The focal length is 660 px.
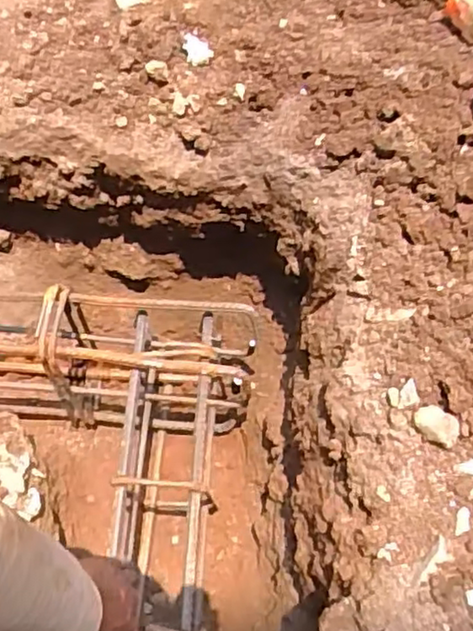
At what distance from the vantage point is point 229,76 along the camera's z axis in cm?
83.3

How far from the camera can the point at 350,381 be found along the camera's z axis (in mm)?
620

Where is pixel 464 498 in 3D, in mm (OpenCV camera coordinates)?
(185, 148, 537)

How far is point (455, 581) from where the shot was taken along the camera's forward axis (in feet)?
1.67

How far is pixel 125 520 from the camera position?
95.0cm

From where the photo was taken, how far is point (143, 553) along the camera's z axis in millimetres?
941

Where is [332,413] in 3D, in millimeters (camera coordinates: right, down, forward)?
(91, 92, 625)

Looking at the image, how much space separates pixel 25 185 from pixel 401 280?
1.736 feet

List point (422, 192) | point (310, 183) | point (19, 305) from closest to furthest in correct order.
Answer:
point (422, 192) < point (310, 183) < point (19, 305)

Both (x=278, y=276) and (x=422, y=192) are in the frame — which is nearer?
(x=422, y=192)

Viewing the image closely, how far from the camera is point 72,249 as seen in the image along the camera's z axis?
101.7 centimetres

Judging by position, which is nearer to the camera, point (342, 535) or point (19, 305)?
point (342, 535)

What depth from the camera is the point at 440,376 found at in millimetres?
578

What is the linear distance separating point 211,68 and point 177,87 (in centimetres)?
5.1

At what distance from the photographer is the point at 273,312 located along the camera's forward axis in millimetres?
1018

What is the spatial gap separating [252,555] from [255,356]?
11.48 inches

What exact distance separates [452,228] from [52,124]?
0.51 metres

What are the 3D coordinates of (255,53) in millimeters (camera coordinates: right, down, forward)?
(24, -336, 842)

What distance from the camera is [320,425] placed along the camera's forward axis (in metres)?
0.66

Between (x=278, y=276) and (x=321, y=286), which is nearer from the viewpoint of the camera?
(x=321, y=286)

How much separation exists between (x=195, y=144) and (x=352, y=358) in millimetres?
354

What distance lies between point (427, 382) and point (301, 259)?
0.971 feet

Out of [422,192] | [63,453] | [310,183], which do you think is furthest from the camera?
[63,453]
